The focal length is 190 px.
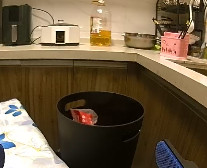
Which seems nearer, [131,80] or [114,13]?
[131,80]

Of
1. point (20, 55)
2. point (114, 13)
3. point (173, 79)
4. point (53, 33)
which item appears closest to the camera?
point (173, 79)

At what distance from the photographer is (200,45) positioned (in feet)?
3.837

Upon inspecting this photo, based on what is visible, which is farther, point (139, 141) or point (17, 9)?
point (17, 9)

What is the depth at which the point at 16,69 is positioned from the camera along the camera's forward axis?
94.9 centimetres

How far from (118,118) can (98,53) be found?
0.486 m

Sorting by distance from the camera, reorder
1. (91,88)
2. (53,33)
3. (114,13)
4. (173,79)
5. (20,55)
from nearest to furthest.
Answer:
(173,79) → (20,55) → (91,88) → (53,33) → (114,13)

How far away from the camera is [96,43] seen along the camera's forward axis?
1.299 meters

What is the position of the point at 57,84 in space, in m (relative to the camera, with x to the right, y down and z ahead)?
(-0.250, 0.004, 1.003)

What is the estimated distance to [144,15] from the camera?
4.930ft

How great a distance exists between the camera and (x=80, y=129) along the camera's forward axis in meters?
0.372

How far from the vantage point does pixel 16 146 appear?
1.228 feet

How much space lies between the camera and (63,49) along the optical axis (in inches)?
37.17

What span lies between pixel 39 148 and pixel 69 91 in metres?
0.635

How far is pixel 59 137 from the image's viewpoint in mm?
434

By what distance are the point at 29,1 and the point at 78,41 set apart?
1.907 feet

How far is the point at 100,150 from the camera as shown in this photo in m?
0.382

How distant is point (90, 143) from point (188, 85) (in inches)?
11.95

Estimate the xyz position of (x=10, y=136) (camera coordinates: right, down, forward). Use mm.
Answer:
(-232, 134, 418)

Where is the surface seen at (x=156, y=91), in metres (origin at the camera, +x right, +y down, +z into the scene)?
(0.228, 0.030, 0.778)

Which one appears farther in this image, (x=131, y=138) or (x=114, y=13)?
(x=114, y=13)

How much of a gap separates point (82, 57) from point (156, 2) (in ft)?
3.184

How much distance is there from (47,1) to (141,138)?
1.232m
